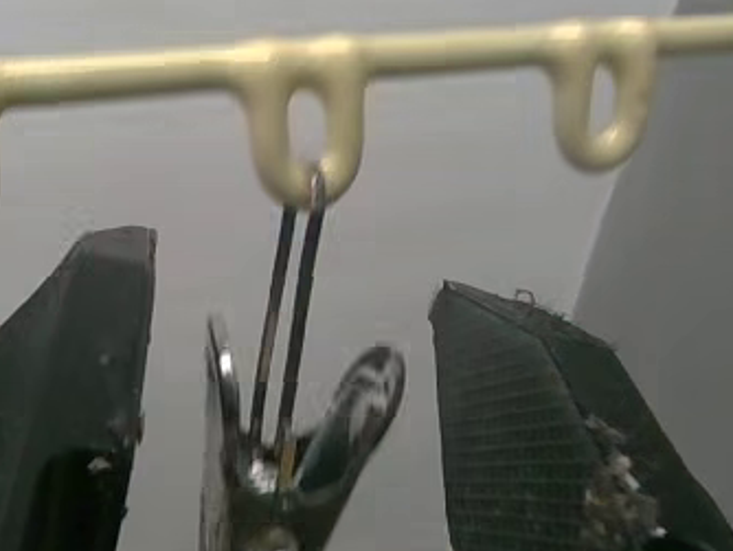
**how far away is pixel (104, 306) from the camera in this shot
(Unit: inches) Return JSON.**
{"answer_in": 3.0}

**What's the camera's distance to pixel (334, 110)? (Unit: inches) Return JSON.**
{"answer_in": 5.7}

**Relative to the camera, is pixel (519, 508) nearer than pixel (36, 486)? Return JSON.**
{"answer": false}

**Pixel (64, 545) is how far from the camera? (Unit: inches) Return JSON.**
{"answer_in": 2.5}

**Where along the depth axis is pixel (16, 328), counting from the camera? (Unit: inches) Return JSON.**
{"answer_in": 2.9}

**What distance is pixel (725, 547) from the camera at? (Unit: inches) Return JSON.**
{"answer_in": 2.6}

